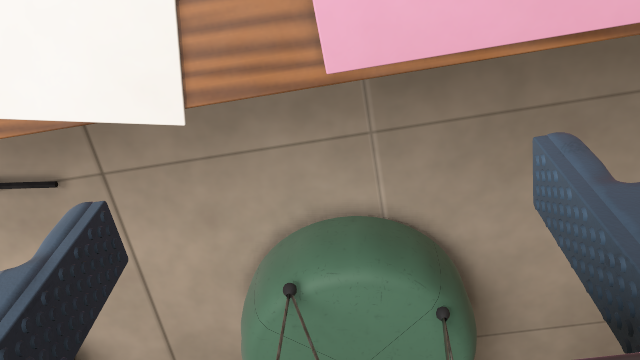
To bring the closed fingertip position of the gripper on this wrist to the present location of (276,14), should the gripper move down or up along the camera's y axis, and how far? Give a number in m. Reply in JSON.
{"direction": "up", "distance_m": 0.114}

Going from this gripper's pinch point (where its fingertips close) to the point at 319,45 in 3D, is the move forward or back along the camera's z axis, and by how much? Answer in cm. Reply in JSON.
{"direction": "forward", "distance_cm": 23.1}

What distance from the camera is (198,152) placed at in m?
1.25

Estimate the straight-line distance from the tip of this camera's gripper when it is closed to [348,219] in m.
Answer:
1.13

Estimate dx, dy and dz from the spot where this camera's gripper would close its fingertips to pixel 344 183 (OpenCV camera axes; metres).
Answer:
(0.055, 0.002, 1.121)

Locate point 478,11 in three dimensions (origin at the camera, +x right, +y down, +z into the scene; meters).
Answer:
(0.100, -0.106, 0.363)

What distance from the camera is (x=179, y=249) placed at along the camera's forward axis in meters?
1.36

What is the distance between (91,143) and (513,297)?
1046 mm

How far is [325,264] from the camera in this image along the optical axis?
1.16 metres

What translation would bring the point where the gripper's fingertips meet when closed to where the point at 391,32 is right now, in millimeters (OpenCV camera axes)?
(47, -101, 219)

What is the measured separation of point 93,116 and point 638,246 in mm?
381

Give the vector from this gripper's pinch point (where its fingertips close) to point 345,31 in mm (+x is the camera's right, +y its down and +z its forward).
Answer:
(17, -101, 218)

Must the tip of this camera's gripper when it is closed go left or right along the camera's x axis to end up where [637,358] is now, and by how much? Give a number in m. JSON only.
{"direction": "right", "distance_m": 0.034}

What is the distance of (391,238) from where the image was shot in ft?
4.01

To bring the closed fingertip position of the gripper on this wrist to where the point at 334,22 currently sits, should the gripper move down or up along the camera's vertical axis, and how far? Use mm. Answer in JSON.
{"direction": "up", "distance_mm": 106}

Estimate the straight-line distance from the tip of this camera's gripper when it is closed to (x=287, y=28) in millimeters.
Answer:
251

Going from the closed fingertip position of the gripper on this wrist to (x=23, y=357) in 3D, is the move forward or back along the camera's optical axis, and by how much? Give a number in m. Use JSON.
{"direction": "back", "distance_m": 0.041}

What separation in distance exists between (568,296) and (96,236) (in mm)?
1444

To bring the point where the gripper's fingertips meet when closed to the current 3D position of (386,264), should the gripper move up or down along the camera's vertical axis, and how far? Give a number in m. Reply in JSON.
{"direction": "down", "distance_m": 0.163}

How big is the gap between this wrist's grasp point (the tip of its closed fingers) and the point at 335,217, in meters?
1.17
